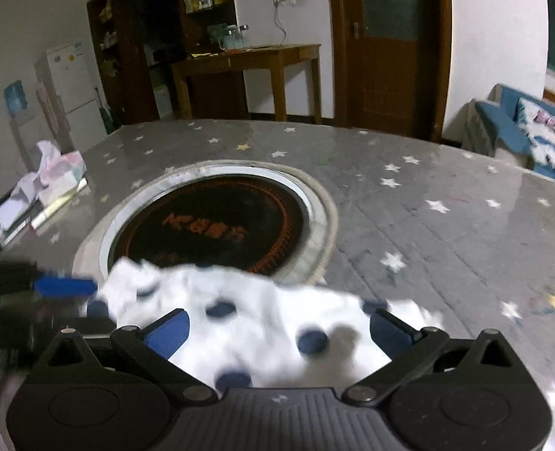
Q: Where in the image do you see the wooden side table, and how far from the camera (in cm)?
A: (249, 58), 133 cm
Q: Next, the distance between point (418, 85) and point (98, 115). Roughly is fine.
A: Approximately 340 cm
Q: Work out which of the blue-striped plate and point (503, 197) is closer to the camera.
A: Not visible
Q: Which of point (509, 302) or point (448, 36) is the shorter distance from the camera?
A: Point (509, 302)
